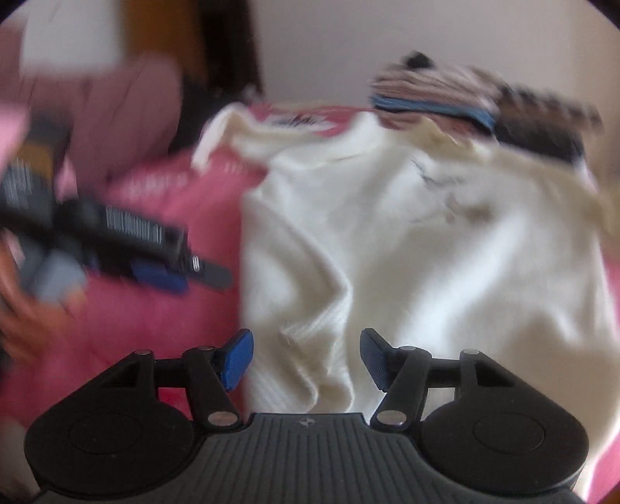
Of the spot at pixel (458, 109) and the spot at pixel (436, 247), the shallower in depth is the spot at pixel (436, 247).
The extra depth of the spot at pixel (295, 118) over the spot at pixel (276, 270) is 19 inches.
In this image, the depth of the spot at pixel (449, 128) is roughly 21 inches.
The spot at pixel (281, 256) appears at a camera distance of 9 inches.
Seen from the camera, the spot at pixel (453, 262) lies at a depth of 10 inches.
